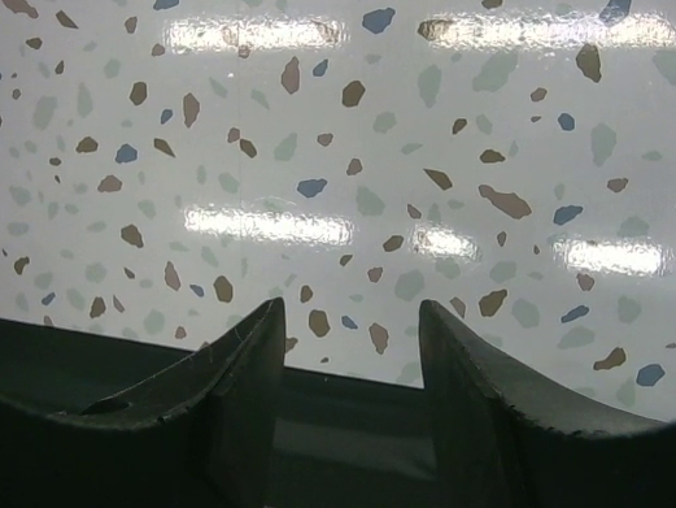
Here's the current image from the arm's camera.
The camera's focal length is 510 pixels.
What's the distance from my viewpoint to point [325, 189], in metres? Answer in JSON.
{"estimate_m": 0.313}
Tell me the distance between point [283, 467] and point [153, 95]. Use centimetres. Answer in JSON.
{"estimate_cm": 27.0}
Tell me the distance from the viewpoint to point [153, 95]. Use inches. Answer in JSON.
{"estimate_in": 13.1}
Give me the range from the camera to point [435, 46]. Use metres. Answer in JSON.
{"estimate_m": 0.275}
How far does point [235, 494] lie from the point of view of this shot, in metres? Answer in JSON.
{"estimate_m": 0.090}
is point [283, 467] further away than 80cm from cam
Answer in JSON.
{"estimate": false}
